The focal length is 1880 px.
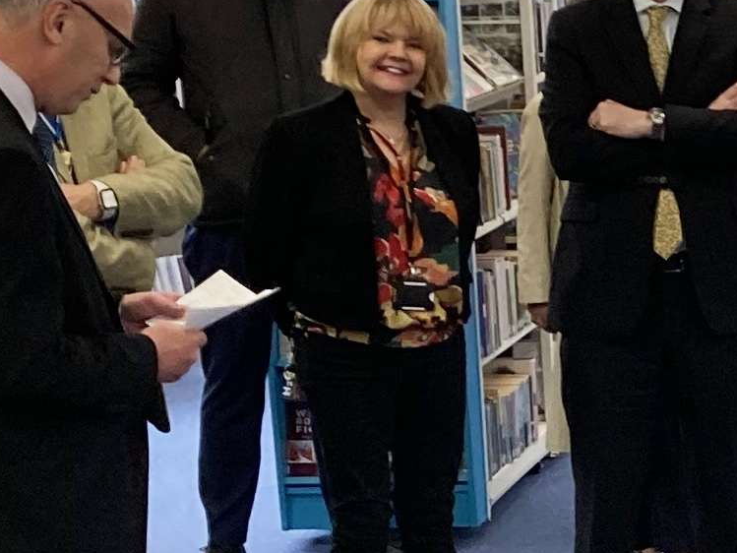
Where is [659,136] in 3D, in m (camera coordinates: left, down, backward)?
(-0.58, -0.28, -3.73)

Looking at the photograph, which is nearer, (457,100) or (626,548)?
(626,548)

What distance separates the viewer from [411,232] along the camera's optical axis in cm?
371

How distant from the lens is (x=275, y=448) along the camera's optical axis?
18.3ft

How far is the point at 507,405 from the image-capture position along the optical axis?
5.79 meters

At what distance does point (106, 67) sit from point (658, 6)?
5.35ft

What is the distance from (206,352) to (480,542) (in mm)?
953

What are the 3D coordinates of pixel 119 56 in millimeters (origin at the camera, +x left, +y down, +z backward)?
(348, -308, -2637)

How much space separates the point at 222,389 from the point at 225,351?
4.1 inches

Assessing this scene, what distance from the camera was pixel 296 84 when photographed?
4.85m

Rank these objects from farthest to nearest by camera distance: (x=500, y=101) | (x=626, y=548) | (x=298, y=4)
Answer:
(x=500, y=101), (x=298, y=4), (x=626, y=548)

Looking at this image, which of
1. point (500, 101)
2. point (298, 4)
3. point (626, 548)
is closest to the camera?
point (626, 548)

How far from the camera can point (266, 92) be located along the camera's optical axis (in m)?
4.84

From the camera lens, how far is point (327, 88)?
4.87 meters

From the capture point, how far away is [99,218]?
349 cm

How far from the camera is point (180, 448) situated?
6.92 meters

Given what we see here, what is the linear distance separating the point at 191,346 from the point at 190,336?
0.06 feet

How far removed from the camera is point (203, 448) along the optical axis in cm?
516

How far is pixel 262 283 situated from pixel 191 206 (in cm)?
25

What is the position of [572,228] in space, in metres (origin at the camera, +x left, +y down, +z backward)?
(-0.42, -0.10, -3.88)

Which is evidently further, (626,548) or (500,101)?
(500,101)

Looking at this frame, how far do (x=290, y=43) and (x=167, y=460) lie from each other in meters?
2.31
